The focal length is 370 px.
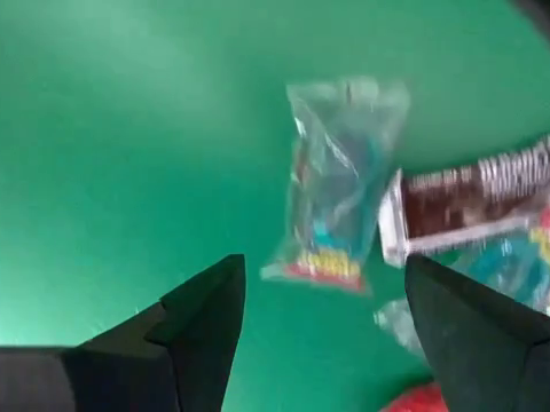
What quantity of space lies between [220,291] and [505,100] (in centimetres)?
11.8

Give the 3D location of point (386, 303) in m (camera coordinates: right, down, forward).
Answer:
(0.044, 0.038, 0.143)

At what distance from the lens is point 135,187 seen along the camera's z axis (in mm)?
135

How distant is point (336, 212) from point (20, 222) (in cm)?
11.4

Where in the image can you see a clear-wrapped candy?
(336, 182)

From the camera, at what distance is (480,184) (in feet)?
0.422

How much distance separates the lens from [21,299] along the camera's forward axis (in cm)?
14.4

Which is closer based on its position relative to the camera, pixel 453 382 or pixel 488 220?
pixel 453 382

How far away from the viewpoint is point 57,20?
0.124 metres

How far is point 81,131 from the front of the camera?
131 mm

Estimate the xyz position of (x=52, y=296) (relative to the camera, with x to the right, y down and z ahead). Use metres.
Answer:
(-0.084, 0.034, 0.144)

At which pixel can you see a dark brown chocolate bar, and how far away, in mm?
(490, 188), 128 mm

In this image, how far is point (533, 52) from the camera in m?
0.122

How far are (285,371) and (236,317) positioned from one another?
0.070 meters

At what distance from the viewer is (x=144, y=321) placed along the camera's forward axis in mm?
67

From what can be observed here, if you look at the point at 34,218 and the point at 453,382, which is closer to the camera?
the point at 453,382

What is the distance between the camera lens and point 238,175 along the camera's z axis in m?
0.133

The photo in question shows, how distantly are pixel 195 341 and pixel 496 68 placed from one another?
0.130 metres
